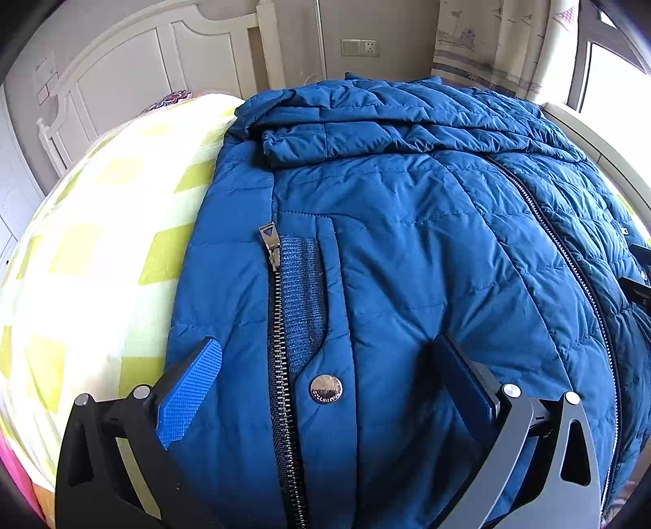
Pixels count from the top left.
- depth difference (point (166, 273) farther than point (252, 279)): 3 cm.
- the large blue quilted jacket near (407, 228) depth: 13 cm.
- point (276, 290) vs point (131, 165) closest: Point (276, 290).
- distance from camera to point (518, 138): 18 cm.
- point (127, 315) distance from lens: 13 cm.
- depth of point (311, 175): 17 cm.
